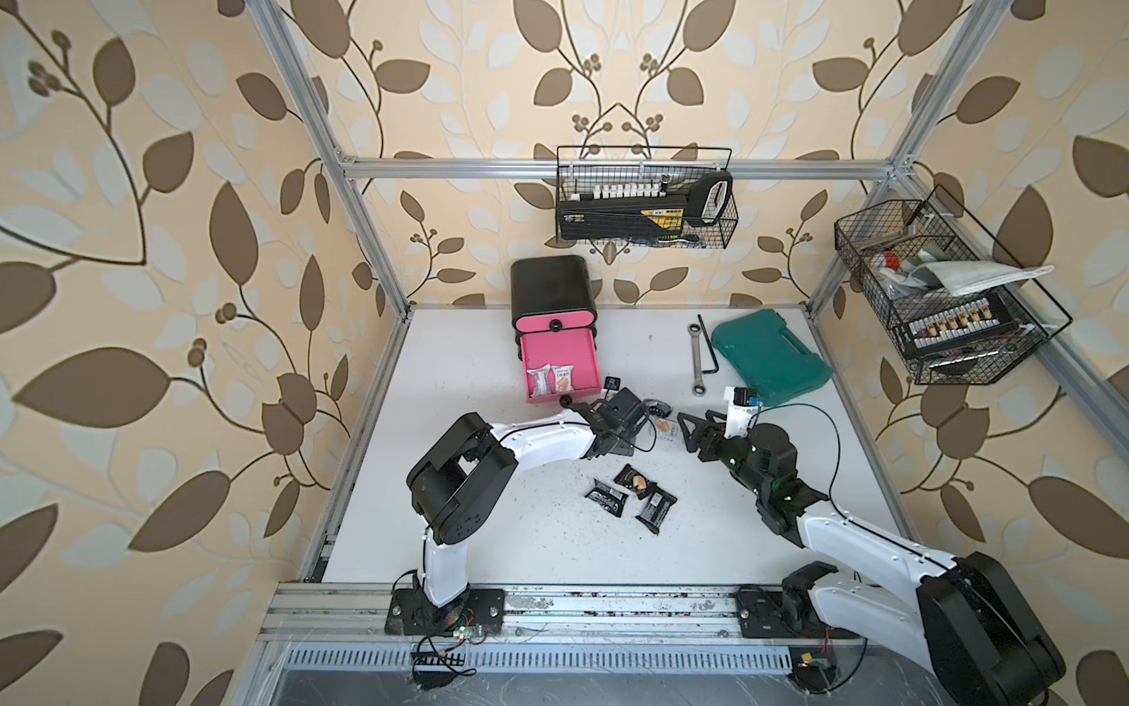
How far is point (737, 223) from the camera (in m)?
0.85
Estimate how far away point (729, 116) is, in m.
0.86
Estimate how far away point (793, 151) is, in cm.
91.5
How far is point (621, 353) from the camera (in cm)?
113.5
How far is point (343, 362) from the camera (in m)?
1.00
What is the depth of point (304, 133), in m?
0.86
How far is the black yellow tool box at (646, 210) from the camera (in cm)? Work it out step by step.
Opposite edges: (643, 182), (650, 239)
Physical span ≈ 10.9 cm
Apparent span = √((650 − 643)² + (239 − 182)²) = 57 px
Focal length ≈ 430 px
Depth = focal length × physical span ÷ apparent span = 430 × 10.9 ÷ 57 = 82.2 cm
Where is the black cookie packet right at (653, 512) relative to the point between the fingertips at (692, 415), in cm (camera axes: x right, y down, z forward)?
-7.6, 19.2, 0.2
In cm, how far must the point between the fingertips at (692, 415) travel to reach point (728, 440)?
11.0
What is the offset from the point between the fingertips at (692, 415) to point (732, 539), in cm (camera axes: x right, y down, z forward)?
7.5, 23.9, -1.0
